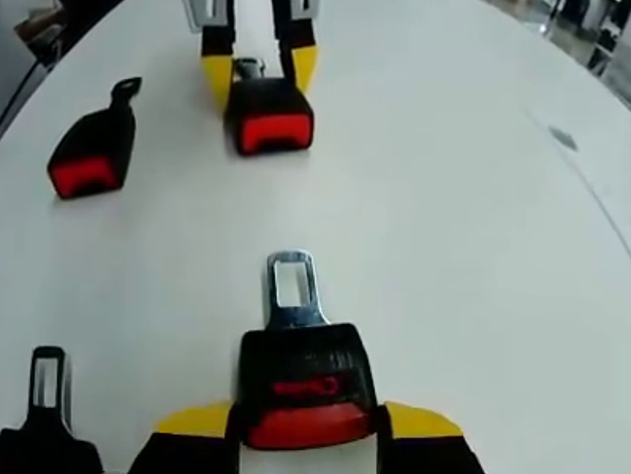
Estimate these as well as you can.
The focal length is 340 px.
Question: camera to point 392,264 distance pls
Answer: 18.0 cm

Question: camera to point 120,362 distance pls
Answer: 13.0 cm

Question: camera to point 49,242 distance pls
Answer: 16.1 cm

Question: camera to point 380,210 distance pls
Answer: 20.2 cm

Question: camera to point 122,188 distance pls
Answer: 19.2 cm

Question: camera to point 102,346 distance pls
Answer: 13.3 cm

